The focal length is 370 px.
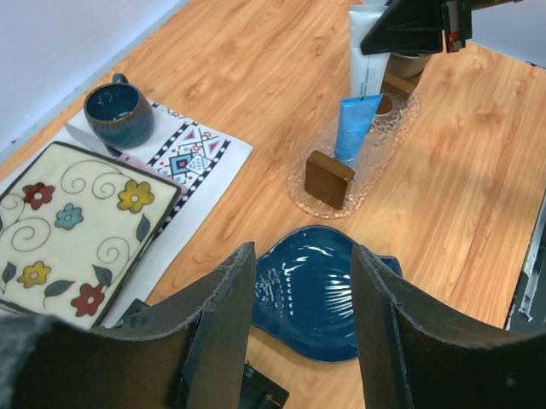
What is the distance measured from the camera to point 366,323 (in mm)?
107

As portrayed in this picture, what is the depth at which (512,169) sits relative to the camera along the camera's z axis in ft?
1.705

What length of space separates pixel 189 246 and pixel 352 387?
262 millimetres

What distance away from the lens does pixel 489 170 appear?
521 millimetres

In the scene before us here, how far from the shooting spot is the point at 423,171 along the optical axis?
525 millimetres

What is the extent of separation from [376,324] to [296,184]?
0.435 meters

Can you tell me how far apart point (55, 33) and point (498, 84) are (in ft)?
2.335

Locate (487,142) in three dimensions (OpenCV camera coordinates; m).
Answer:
(0.333, -0.096, 0.544)

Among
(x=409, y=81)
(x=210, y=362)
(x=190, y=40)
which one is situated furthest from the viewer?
(x=190, y=40)

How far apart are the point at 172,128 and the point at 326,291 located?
1.120 ft

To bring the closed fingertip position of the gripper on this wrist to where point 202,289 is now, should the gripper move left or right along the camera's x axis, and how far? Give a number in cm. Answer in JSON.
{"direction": "left", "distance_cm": 3.0}

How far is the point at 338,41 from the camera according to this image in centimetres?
65.9

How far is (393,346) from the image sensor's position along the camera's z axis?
0.075 m

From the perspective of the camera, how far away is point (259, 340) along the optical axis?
431mm

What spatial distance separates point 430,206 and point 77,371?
20.42 inches

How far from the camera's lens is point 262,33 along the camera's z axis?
2.217ft

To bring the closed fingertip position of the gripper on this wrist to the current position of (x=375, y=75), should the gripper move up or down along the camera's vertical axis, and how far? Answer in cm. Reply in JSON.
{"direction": "up", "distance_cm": 15.8}

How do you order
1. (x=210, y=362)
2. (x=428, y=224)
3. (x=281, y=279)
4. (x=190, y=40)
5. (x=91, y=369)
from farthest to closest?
(x=190, y=40)
(x=428, y=224)
(x=281, y=279)
(x=210, y=362)
(x=91, y=369)

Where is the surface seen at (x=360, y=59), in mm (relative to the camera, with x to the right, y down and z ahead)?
(91, -151, 378)

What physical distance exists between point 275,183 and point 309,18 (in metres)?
0.367

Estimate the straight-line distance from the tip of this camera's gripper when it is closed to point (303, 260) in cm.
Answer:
30.5

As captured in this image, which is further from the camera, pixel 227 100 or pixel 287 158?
pixel 227 100

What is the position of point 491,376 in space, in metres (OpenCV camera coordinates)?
(0.027, 0.021, 0.043)

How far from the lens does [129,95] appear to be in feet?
1.798

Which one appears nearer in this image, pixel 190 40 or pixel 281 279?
pixel 281 279

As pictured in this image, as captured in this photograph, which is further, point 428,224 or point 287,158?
point 287,158

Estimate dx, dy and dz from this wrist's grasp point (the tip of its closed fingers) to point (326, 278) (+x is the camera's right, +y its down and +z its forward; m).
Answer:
(0.053, 0.070, 0.292)
